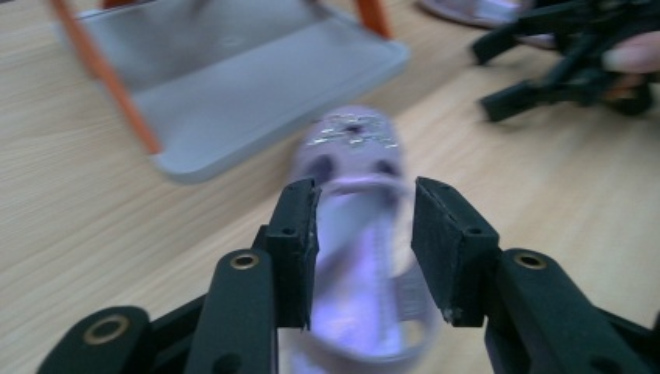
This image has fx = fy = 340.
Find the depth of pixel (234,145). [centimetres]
23.4 cm.
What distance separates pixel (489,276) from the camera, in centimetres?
7.2 cm.
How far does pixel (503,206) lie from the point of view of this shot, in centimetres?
22.4 cm.
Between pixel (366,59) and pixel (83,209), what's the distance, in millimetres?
249 mm.
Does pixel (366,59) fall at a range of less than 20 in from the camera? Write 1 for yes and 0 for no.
1
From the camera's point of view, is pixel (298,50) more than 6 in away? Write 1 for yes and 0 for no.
1
